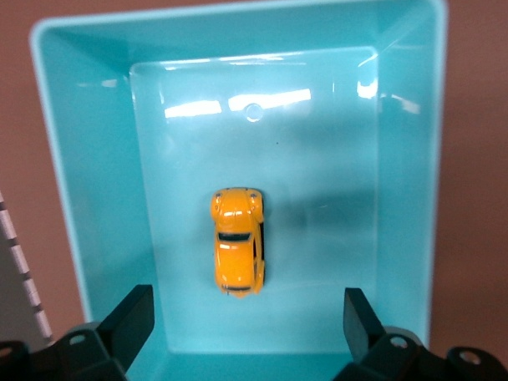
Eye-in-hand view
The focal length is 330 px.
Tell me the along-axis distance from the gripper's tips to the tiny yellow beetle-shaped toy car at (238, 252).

about 4.5 inches

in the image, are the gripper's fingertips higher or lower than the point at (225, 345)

higher

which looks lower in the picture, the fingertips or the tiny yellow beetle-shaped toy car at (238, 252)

the fingertips

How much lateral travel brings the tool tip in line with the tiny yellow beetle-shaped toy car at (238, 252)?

left: 0.7 inches

